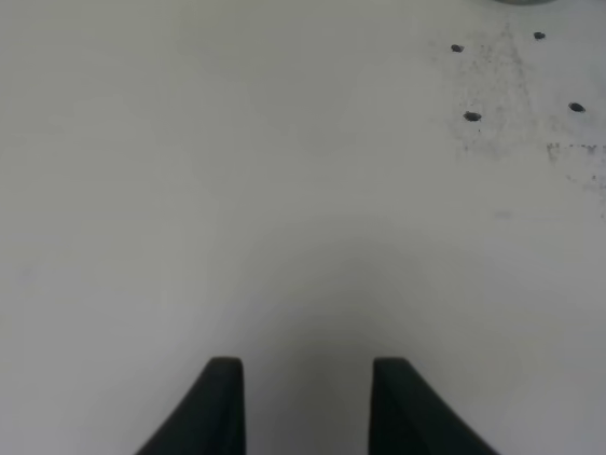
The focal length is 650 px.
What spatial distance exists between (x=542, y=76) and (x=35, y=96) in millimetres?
321

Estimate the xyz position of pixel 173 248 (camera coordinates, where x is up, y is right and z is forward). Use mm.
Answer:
(-11, -69, 347)

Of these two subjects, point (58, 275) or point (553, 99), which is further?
point (553, 99)

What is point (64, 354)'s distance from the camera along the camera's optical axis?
1.027 feet

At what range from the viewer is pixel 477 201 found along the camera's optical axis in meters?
0.373

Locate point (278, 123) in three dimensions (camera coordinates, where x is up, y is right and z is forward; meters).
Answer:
(0.064, -0.015, 0.399)

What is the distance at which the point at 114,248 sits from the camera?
1.133 feet

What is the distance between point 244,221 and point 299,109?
0.090 m

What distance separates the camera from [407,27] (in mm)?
450

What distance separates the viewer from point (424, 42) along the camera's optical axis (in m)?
0.442

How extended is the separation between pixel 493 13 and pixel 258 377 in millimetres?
307

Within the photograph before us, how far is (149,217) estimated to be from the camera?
0.357m

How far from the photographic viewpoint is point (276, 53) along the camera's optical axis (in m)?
0.432

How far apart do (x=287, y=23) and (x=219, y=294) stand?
21.1 cm

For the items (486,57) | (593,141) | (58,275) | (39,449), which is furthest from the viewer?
(486,57)

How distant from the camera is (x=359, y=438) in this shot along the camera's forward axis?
0.982 feet

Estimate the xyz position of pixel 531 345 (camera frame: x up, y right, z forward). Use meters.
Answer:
(-0.058, 0.112, 0.327)

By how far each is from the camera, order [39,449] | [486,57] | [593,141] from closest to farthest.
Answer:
[39,449]
[593,141]
[486,57]

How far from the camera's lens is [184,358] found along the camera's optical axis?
0.315 metres

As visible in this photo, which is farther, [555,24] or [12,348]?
[555,24]

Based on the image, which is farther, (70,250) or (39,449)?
(70,250)

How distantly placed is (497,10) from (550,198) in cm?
16.1

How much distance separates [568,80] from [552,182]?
87 millimetres
